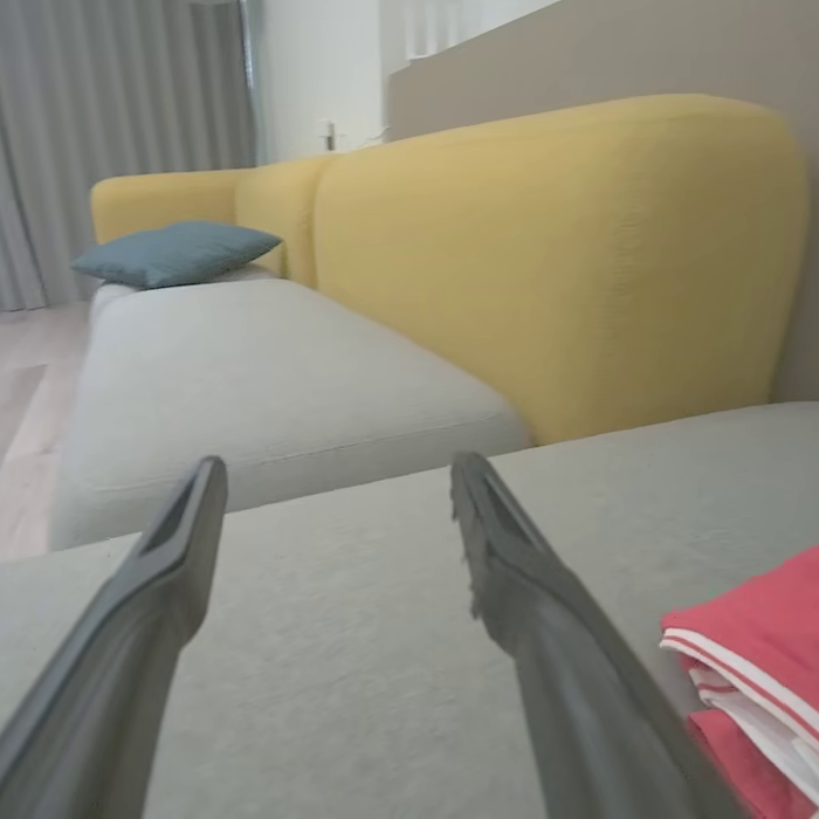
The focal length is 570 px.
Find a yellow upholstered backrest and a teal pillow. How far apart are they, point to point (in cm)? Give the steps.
Yellow upholstered backrest: at (565, 241), depth ≈ 64.7 cm
Teal pillow: at (176, 255), depth ≈ 158.8 cm
Gap in the image plane ≈ 75.0 cm
Depth gap = 158.8 − 64.7 = 94.1 cm
Distance = √(gap in the image plane² + depth gap²) = √(75.0² + 94.1²) = 120.3 cm
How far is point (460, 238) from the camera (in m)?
0.859
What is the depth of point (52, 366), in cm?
218.8
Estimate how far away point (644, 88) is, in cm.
87.0
